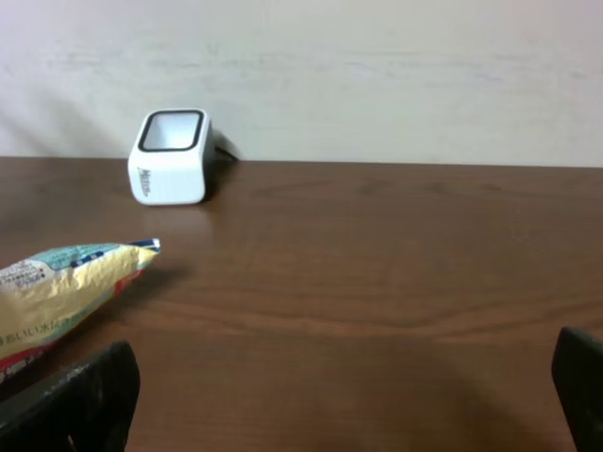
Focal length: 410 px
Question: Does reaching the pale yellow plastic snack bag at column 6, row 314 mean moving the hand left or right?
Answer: left

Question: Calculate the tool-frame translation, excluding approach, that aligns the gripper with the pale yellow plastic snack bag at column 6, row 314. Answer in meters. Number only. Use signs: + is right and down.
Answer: (-0.204, 0.082)

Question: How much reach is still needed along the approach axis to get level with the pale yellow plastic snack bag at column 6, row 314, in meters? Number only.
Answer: 0.129

